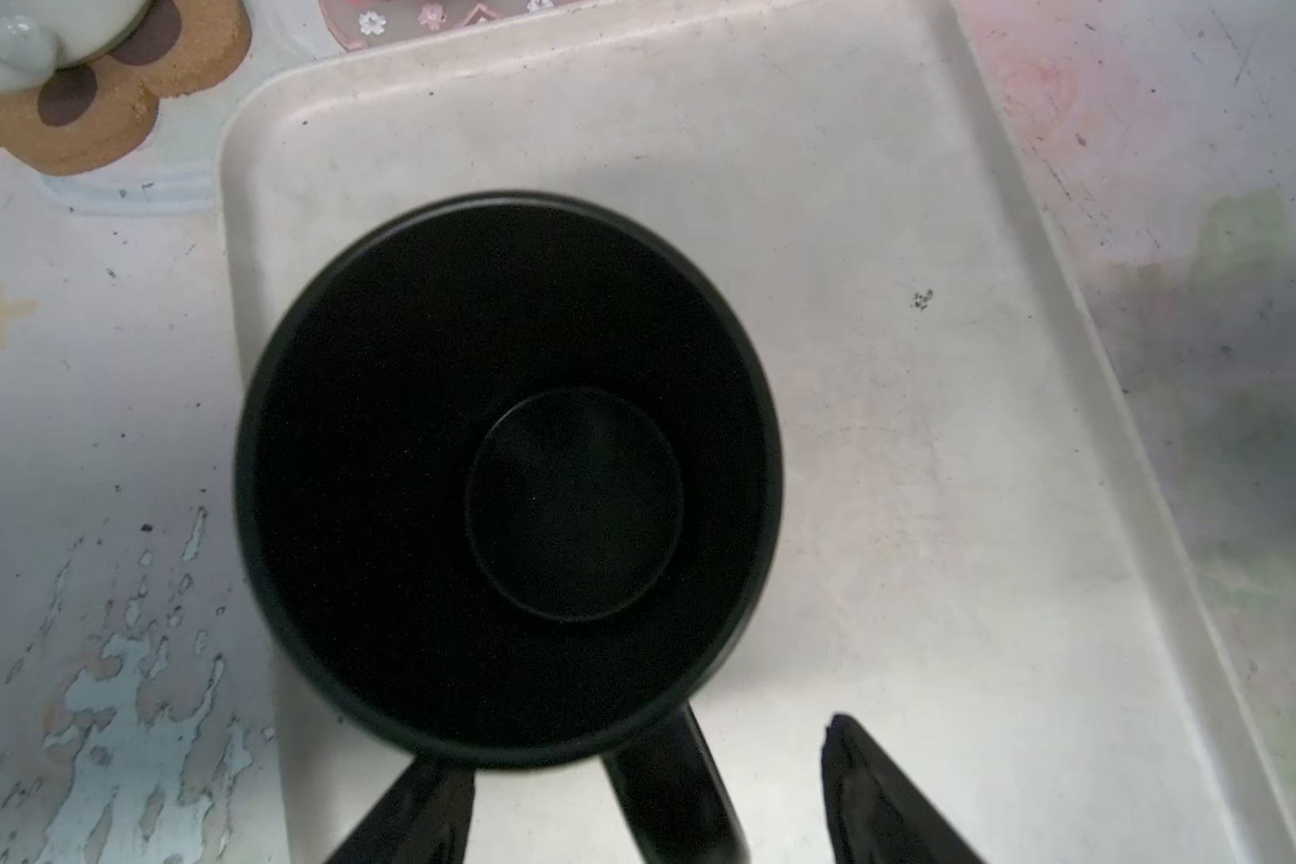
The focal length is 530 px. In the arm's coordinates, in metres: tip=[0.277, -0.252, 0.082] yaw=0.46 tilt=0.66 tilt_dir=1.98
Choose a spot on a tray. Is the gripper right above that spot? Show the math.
Tray: pixel (768, 107)
Going straight down, the gripper lands at: (631, 656)
Gap right in the image ~ 0.050 m
Gap up in the image ~ 0.177 m
Image right, in the arm's axes = (cos(yaw), sin(yaw)) = (cos(0.46), sin(0.46)) = (0.896, 0.444)
Image up, in the arm's axes = (-sin(yaw), cos(yaw)) = (-0.444, 0.896)
Move = gap right * image right + gap up * image up = 0.050 * (0.896, 0.444) + 0.177 * (-0.444, 0.896) = (-0.034, 0.181) m
Goal = tip + move = (0.277, -0.252) + (-0.034, 0.181) = (0.243, -0.071) m
Length of the move = sqrt((-0.034)**2 + 0.181**2) = 0.184 m
Lined up (within 0.02 m)? 0.184 >= 0.02, so no
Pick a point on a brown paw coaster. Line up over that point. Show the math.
Brown paw coaster: pixel (72, 124)
Going straight down, the gripper lands at: (631, 656)
Gap right in the image ~ -0.195 m
Gap up in the image ~ 0.167 m
Image right, in the arm's axes = (cos(yaw), sin(yaw)) = (cos(0.46), sin(0.46)) = (0.896, 0.444)
Image up, in the arm's axes = (-sin(yaw), cos(yaw)) = (-0.444, 0.896)
Move = gap right * image right + gap up * image up = -0.195 * (0.896, 0.444) + 0.167 * (-0.444, 0.896) = (-0.249, 0.063) m
Goal = tip + move = (0.277, -0.252) + (-0.249, 0.063) = (0.028, -0.189) m
Length of the move = sqrt((-0.249)**2 + 0.063**2) = 0.257 m
Already lined up (within 0.02 m)? 0.257 >= 0.02, so no
